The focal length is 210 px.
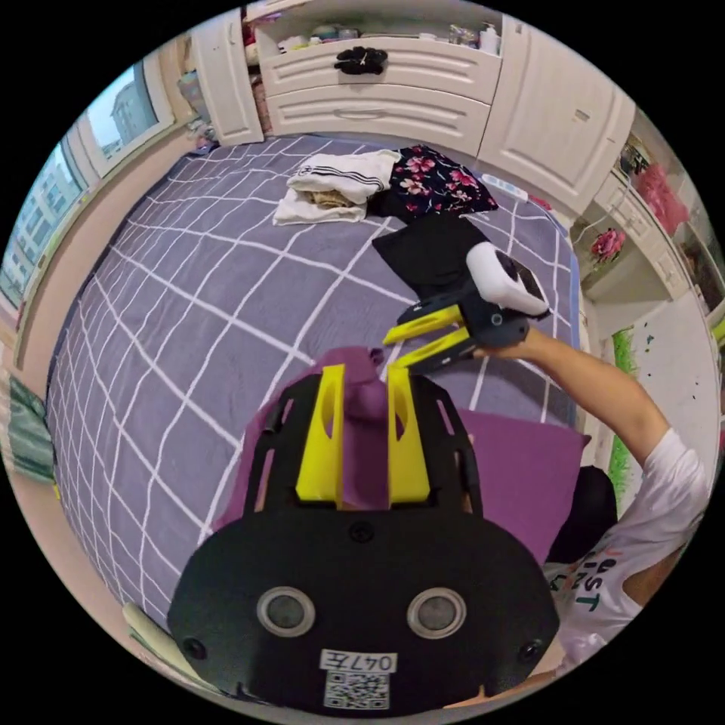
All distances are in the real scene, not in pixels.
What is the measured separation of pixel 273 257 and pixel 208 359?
0.273 meters

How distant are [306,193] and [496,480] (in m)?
0.795

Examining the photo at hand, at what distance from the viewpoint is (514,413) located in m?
0.336

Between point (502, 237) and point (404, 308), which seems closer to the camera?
point (404, 308)

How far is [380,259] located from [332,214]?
18.9 centimetres

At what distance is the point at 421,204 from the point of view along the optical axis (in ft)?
1.466

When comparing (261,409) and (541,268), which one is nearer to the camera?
(261,409)

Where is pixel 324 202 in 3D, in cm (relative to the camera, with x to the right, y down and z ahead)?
(-11.0, -42.2, 44.2)

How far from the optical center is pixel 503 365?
0.370m

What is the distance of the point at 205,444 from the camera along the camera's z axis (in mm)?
317

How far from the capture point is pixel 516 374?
36.4 centimetres

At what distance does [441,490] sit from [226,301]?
51.8cm

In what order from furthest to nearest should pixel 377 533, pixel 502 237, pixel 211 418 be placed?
pixel 502 237 > pixel 211 418 > pixel 377 533

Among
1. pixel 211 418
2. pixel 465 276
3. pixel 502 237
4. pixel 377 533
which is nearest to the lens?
pixel 377 533

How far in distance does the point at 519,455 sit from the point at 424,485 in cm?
38.4

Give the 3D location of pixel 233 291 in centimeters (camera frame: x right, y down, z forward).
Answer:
(-30.3, -17.2, 41.0)

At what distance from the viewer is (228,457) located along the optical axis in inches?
12.32

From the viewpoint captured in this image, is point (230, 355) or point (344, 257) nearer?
point (230, 355)

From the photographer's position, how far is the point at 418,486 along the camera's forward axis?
0.063m

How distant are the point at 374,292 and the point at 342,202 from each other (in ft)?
0.925

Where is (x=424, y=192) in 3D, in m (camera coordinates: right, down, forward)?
(0.154, -0.467, 0.439)

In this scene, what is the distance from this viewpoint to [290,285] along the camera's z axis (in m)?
0.411

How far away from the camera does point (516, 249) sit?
1.503 ft
